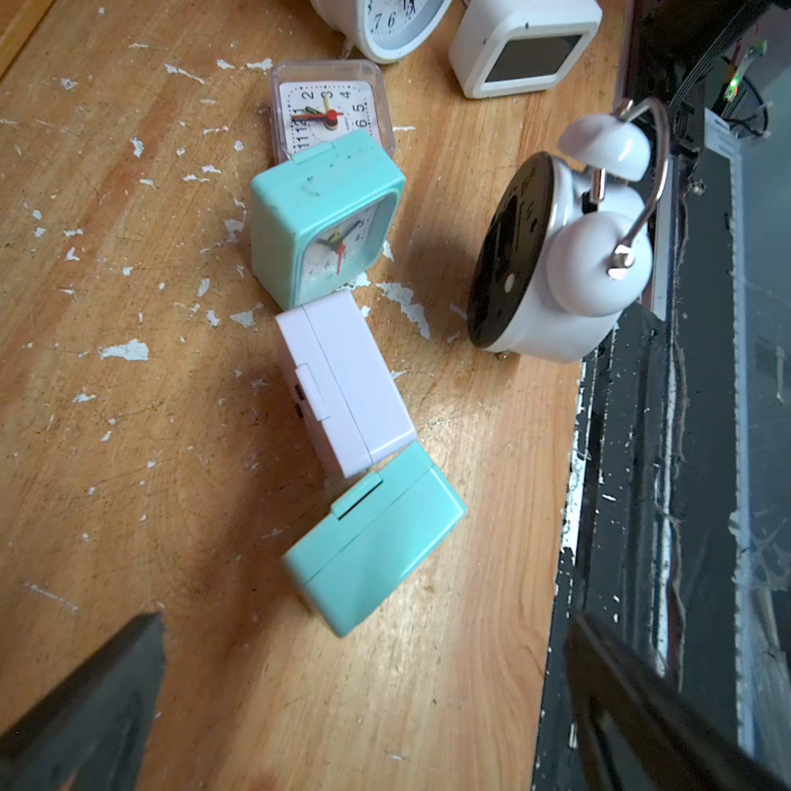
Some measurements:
[request] Suppose the picture is shown in a mirror. Does the white square clock at 517,47 then appear on the right?
[reply] no
[request] Mirror this picture across its vertical midline: is the white square clock at 517,47 now left or right of centre?
[reply] left
[request] Which direction should the teal square clock at 327,199 be pushed, toward the camera or away from the camera, so it ends up the same distance from the lens as the white square clock at 517,47?
[reply] away from the camera
